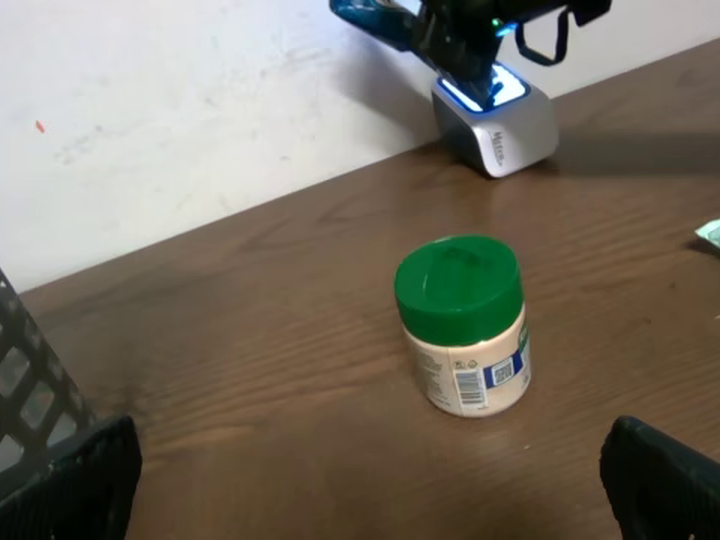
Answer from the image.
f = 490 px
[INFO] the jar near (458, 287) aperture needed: 0.061 metres
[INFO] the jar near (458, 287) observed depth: 0.246 metres
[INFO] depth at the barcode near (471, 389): 0.261 metres
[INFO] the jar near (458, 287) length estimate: 0.101 metres
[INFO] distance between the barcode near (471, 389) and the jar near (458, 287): 0.058 metres
